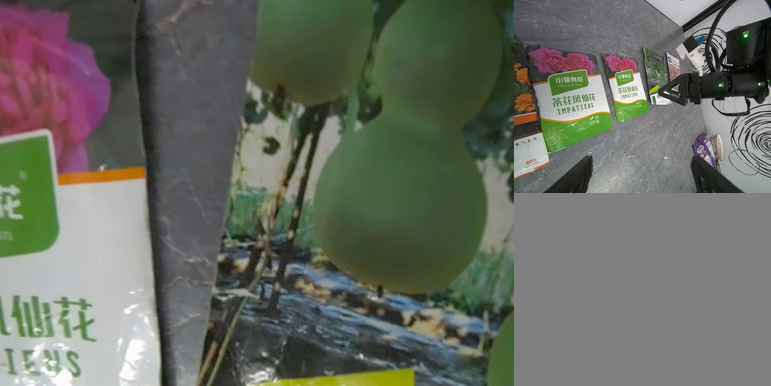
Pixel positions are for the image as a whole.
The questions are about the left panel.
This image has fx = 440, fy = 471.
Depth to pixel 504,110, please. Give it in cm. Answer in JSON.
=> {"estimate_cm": 9.1}
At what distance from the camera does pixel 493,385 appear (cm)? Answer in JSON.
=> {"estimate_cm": 9.4}
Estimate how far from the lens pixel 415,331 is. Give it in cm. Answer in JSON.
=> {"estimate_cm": 10.0}
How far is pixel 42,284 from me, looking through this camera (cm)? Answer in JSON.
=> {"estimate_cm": 13.5}
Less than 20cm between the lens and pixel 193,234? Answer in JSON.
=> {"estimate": true}
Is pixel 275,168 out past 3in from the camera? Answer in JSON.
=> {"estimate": true}
